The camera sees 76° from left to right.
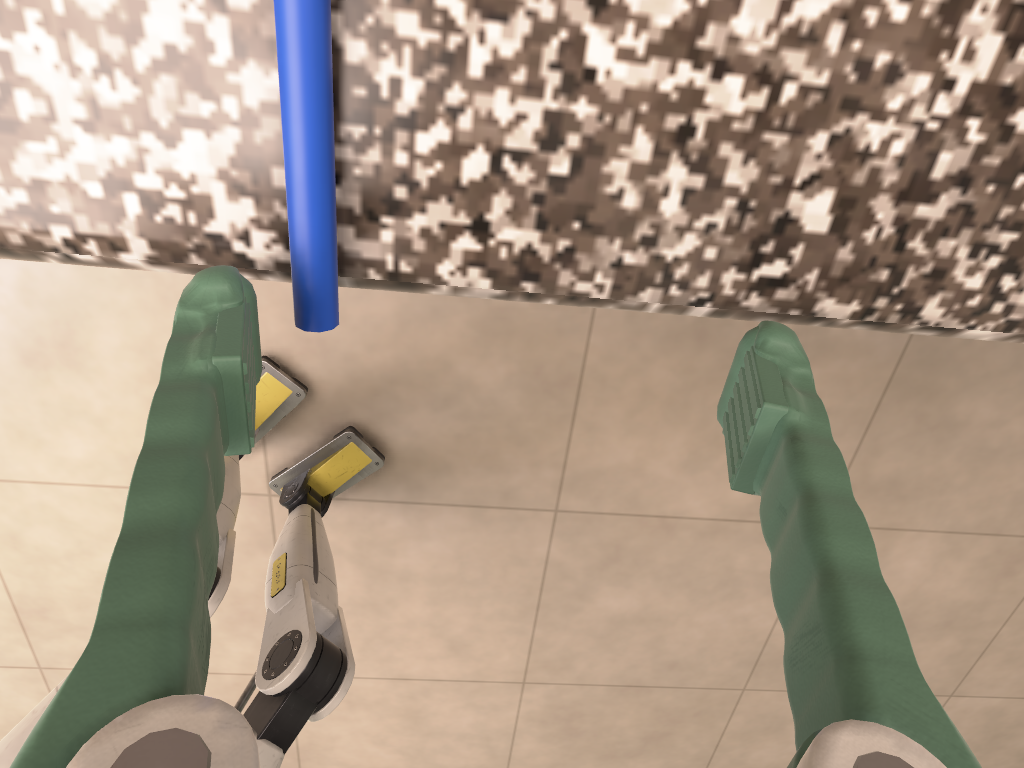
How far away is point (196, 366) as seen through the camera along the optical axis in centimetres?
12.9

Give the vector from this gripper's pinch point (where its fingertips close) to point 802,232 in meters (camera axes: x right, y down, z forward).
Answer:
(0.082, -0.031, 0.000)

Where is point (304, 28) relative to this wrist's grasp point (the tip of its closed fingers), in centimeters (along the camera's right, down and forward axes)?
(-4.1, -6.5, -3.9)

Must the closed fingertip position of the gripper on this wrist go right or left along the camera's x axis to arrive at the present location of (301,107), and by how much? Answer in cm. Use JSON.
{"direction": "left", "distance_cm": 4.4}

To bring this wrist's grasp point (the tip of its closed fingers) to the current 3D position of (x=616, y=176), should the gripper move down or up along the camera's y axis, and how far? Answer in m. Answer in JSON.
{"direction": "up", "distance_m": 0.043}

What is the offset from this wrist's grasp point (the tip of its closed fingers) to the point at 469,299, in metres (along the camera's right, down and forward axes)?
(-0.071, -0.137, 0.959)

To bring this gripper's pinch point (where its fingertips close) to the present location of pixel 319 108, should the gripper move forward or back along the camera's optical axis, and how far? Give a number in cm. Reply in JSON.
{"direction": "back", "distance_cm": 3.0}

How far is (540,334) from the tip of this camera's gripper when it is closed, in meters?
1.005

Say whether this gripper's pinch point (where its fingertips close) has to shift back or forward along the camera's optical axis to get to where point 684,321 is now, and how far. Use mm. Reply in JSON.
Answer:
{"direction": "forward", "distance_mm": 998}

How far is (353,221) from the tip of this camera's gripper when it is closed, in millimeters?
51

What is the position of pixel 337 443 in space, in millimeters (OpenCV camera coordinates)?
(-337, 115, 1255)

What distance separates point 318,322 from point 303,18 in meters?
0.071

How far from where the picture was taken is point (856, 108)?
16.1 centimetres

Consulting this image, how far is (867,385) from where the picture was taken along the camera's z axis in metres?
1.262

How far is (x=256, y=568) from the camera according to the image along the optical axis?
1.452m

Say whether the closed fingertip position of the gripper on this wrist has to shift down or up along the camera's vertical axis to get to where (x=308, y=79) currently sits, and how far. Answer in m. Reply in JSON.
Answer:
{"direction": "up", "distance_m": 0.057}

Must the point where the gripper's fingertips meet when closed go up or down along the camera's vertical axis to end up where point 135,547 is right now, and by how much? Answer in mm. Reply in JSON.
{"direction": "down", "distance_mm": 32}

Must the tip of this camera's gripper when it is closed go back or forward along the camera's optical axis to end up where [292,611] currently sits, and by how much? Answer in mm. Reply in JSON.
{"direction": "forward", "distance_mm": 723}
